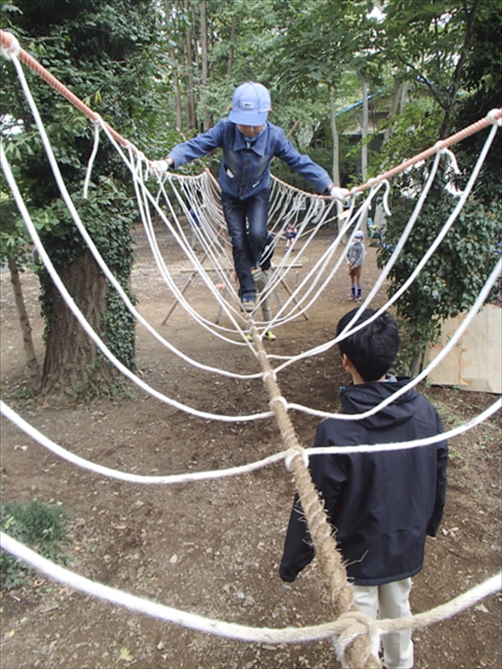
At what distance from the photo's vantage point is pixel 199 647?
158cm

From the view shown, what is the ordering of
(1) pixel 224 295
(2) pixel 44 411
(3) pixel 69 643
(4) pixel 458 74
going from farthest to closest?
(1) pixel 224 295 → (2) pixel 44 411 → (4) pixel 458 74 → (3) pixel 69 643

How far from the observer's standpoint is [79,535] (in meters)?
2.13

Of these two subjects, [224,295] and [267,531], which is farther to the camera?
[224,295]

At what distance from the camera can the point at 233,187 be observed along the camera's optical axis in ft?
8.81

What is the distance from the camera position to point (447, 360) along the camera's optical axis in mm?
3396

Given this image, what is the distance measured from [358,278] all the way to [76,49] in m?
4.17

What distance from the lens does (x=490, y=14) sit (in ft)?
8.70

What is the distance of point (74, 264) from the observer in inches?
128

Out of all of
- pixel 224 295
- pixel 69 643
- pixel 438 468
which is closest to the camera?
pixel 438 468

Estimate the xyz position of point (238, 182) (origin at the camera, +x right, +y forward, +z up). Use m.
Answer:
(-0.07, 2.64, 0.83)

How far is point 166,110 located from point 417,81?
6.05 ft

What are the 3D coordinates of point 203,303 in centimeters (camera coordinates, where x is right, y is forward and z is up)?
(-63, 648, 41)

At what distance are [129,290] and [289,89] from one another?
178cm

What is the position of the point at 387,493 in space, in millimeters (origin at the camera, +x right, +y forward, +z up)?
(292, 1032, -341)

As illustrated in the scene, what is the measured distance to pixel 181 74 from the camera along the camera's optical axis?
3.86m

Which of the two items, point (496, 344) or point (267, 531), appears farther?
point (496, 344)

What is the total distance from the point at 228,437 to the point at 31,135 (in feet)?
6.48

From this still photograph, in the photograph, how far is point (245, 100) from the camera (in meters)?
2.26

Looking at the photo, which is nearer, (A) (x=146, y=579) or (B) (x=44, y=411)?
(A) (x=146, y=579)

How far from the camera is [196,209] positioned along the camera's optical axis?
3500 mm

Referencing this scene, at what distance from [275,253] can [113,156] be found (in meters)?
7.33

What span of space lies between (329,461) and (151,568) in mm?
1274
